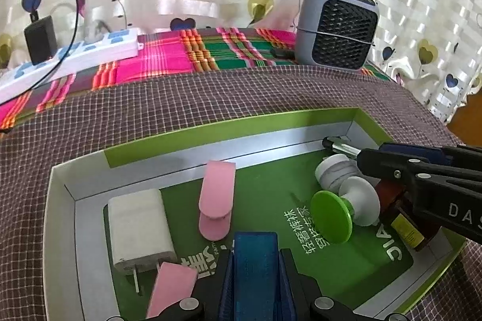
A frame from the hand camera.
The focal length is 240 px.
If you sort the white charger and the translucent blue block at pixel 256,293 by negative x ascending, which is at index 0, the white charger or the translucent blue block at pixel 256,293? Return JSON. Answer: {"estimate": "the translucent blue block"}
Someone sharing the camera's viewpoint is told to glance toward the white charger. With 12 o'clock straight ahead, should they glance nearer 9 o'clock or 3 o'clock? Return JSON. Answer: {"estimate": "9 o'clock"}
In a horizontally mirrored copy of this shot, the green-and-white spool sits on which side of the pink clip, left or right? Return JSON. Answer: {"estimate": "left"}
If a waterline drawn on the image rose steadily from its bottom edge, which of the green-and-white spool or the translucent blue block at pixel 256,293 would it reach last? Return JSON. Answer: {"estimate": "the green-and-white spool"}
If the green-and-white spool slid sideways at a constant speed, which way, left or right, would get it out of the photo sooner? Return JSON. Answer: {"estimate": "right"}
